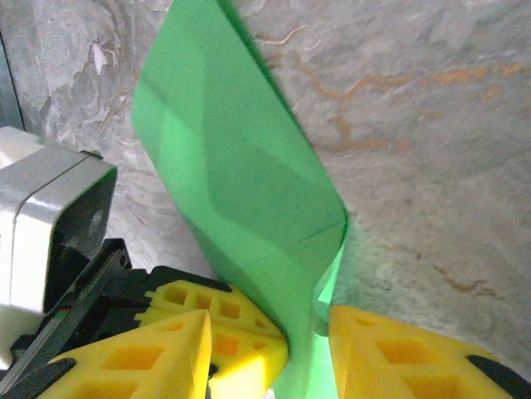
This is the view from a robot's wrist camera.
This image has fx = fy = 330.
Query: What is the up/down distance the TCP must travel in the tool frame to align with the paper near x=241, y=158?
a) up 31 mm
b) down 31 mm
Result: a) up 31 mm
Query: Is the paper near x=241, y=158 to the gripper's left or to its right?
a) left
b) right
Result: a) left
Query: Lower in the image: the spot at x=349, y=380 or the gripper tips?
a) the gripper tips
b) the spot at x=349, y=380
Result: b) the spot at x=349, y=380
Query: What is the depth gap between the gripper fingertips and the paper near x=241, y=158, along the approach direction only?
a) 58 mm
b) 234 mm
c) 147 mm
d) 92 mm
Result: a) 58 mm
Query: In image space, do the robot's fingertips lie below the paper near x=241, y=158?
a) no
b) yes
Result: b) yes
